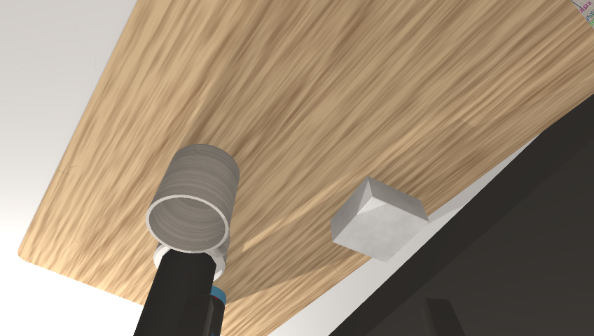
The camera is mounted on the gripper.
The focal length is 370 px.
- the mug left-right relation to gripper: left
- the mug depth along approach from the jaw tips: 20.8 cm
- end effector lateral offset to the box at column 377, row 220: right 7.9 cm
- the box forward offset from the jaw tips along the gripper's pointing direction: 20.8 cm
